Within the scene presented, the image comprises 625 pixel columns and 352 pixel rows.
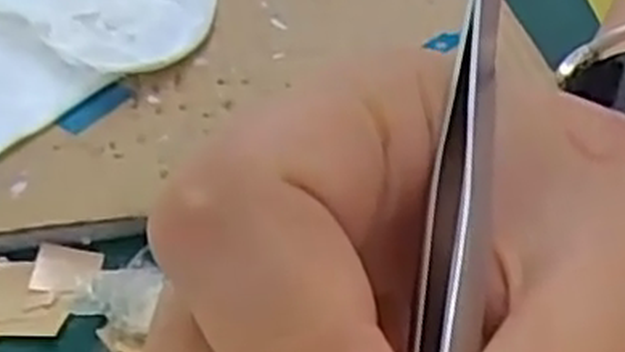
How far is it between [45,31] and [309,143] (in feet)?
0.66

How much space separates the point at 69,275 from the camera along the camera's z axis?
0.24 metres

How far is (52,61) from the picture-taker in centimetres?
29.4

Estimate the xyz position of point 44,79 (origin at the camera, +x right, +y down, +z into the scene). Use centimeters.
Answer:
(-7.6, -2.8, 29.2)

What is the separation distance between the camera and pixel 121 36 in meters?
0.31

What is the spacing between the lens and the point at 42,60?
0.966ft

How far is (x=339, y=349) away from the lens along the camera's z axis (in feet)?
0.34

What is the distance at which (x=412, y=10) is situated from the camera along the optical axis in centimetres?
33.6

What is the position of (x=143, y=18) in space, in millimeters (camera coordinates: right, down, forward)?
(-52, -49, 312)

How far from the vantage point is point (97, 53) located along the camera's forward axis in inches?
11.55

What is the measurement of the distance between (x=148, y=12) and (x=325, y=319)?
0.23 metres

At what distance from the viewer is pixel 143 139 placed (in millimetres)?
278

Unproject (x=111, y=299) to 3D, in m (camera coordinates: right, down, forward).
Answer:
(-0.044, 0.027, 0.230)

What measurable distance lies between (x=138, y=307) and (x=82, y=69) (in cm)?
8.8

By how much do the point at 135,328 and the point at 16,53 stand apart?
109 mm

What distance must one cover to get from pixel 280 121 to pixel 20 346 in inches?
5.46

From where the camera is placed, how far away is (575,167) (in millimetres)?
141
